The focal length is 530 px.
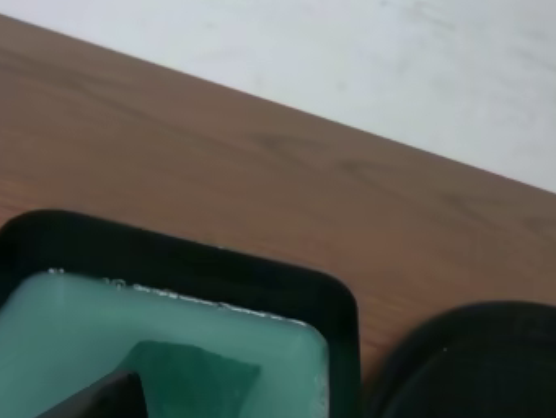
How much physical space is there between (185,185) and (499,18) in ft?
1.18

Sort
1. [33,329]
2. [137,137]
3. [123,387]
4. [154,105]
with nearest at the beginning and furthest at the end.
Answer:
[123,387] → [33,329] → [137,137] → [154,105]

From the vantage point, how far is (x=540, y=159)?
0.59m

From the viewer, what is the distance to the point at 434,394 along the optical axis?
0.31 meters

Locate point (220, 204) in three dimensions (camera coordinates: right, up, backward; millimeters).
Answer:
(-42, 3, -415)

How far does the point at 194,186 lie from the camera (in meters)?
0.42

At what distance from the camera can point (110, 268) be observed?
0.32m

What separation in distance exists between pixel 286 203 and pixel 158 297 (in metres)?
0.15

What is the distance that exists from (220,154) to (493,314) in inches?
10.27

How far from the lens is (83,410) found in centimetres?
8.0

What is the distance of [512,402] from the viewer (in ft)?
1.05

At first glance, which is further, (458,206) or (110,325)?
(458,206)

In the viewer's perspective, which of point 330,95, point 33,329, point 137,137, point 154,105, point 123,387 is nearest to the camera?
point 123,387

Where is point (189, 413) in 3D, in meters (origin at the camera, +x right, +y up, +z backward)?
(-0.037, -0.088, -0.236)

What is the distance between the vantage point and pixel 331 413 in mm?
278

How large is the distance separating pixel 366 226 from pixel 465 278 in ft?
0.30

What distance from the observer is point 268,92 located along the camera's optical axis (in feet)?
1.94

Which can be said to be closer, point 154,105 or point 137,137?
point 137,137

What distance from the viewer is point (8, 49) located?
0.52 meters

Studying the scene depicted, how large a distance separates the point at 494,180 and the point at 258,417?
0.44 meters

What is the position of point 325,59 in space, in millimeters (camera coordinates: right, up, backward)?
(51, 159, -563)

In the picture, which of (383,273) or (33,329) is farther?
(383,273)

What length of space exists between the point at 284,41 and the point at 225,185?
0.20 m
